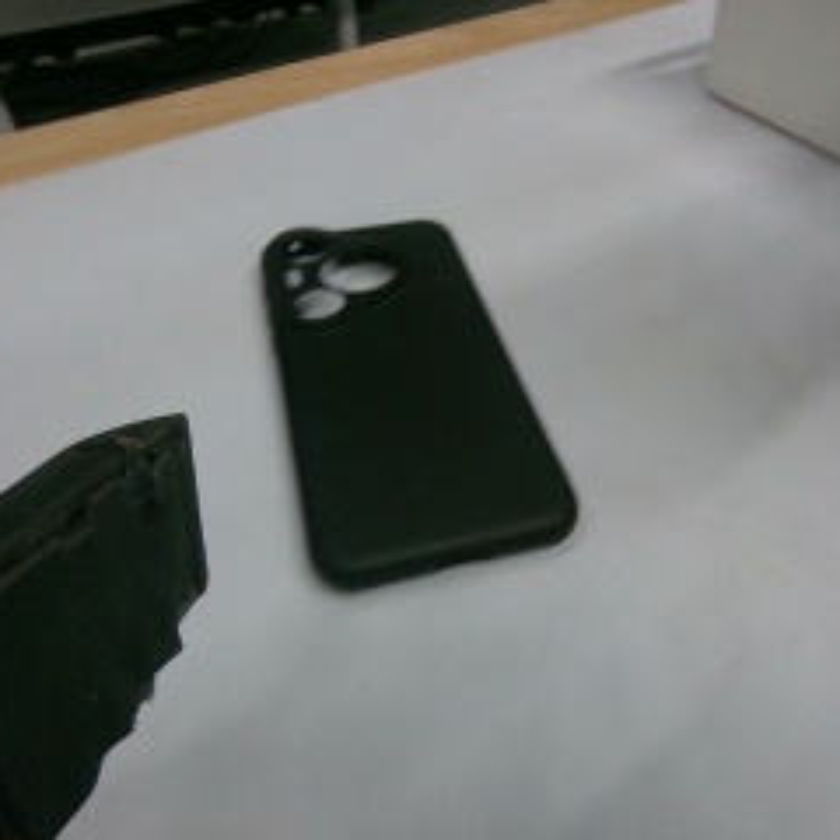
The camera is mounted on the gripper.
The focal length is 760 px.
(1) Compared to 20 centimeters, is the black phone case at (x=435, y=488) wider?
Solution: No
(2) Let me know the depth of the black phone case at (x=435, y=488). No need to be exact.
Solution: The depth is 22 centimeters.
